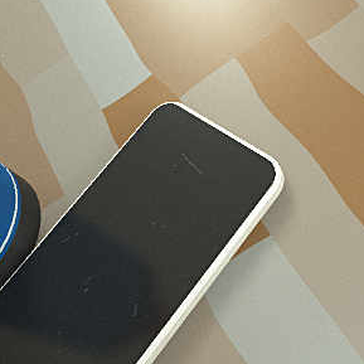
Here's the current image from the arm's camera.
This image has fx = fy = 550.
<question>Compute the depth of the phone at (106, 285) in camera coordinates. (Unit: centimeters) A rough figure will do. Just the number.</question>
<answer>24</answer>
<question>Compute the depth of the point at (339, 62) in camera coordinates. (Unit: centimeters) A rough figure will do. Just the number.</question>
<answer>25</answer>
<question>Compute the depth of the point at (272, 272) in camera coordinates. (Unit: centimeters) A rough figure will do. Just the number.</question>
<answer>22</answer>
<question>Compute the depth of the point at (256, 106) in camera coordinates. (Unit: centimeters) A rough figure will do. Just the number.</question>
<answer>25</answer>
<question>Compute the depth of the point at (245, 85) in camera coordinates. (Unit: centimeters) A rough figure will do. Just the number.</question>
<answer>26</answer>
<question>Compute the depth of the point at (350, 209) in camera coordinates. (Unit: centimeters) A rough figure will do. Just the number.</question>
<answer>22</answer>
